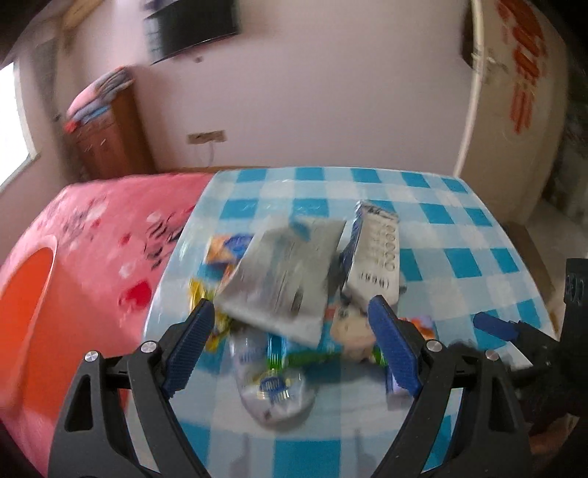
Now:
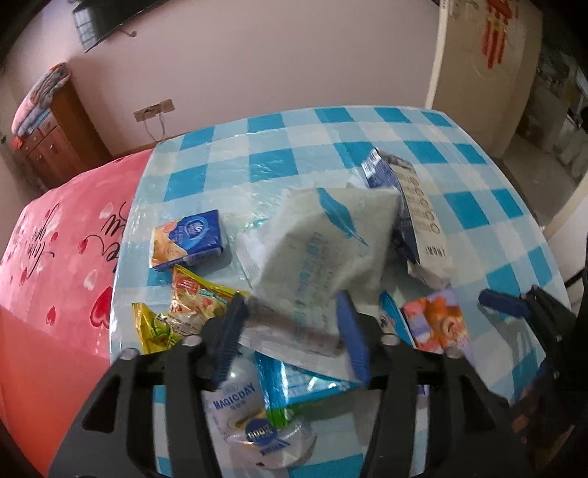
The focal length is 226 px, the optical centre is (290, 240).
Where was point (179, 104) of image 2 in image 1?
[231, 138]
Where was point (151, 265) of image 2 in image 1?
[205, 262]
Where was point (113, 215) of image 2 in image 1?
[160, 221]
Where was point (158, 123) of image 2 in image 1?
[208, 150]
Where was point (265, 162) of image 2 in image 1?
[305, 206]
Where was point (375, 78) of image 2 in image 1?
[413, 141]
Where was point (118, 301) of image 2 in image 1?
[165, 283]
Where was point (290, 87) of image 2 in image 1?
[334, 141]
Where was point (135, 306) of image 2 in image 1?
[193, 284]
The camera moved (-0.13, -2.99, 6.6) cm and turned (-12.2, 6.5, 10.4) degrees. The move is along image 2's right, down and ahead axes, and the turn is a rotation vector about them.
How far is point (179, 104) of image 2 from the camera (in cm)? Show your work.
Same point in image 1: (231, 138)
Lens distortion: too large to triangulate
Depth ≈ 116.0 cm
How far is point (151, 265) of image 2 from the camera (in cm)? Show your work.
Same point in image 1: (205, 262)
Lens distortion: too large to triangulate
Depth ≈ 17.8 cm
